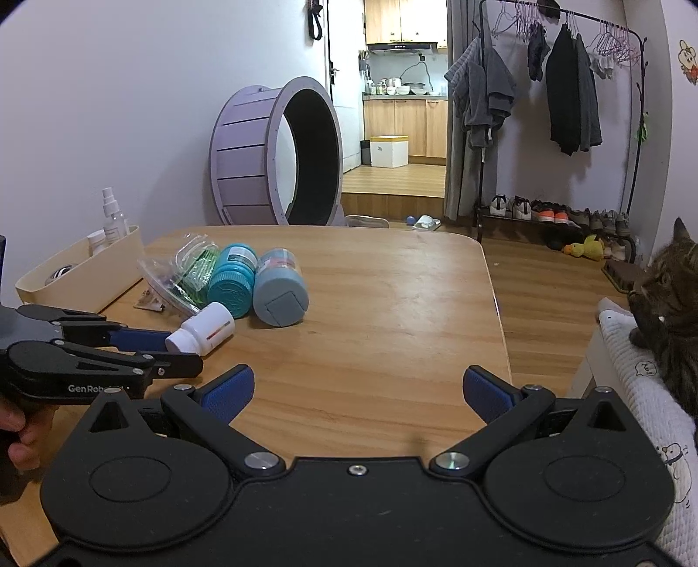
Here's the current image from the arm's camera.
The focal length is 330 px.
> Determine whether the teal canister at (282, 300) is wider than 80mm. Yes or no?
no
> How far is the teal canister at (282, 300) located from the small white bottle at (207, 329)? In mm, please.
That's roughly 70mm.
